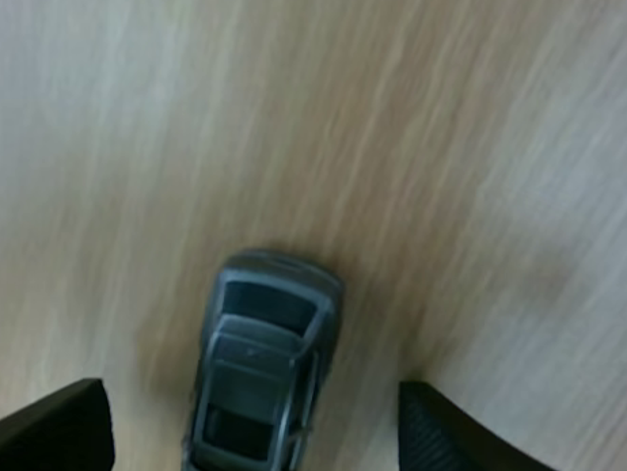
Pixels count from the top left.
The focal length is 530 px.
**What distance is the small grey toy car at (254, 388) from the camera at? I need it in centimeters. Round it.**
10 centimetres

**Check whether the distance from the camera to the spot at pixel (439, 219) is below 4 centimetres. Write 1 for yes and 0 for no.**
0

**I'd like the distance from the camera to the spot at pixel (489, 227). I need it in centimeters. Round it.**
10 centimetres

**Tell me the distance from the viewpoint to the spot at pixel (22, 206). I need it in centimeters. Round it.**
11 centimetres

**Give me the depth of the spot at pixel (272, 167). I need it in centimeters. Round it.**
10 centimetres

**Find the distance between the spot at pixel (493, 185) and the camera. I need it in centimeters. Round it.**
10 centimetres

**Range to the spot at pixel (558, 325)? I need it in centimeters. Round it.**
11 centimetres

